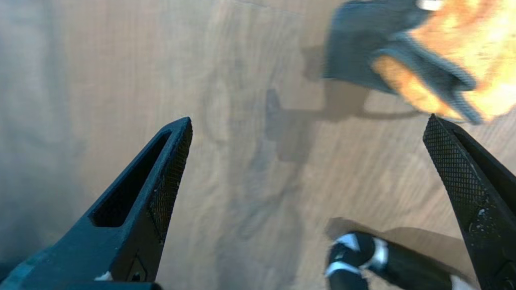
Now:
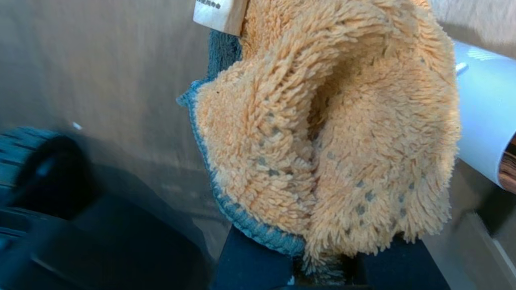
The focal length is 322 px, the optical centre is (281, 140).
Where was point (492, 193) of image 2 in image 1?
out of view
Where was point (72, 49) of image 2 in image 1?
[102, 188]
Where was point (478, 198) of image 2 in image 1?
out of view
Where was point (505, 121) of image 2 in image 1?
out of view
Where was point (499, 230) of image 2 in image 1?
out of view
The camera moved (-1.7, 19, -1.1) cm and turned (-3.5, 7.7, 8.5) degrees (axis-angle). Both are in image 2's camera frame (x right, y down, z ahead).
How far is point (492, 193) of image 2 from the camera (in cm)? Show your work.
Same point in image 1: out of view, so can't triangulate
Depth by eye: about 45.5 cm
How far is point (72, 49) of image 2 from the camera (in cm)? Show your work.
Same point in image 1: (102, 188)
Lens distortion: small
With the camera's turn undone = (102, 188) rotated by (3.5, -7.7, -8.5) degrees = (52, 203)
Parallax in y = 203 - 49 = 154 px
Pixels from centre = 203 - 140 = 63 px
Depth = (focal length * move down - pixels from centre * move ahead) / parallax = (322 * 19 - 63 * (-1.1)) / 154 = (6118 - (-69.3)) / 154 = 6187.3 / 154 = 40.2 cm
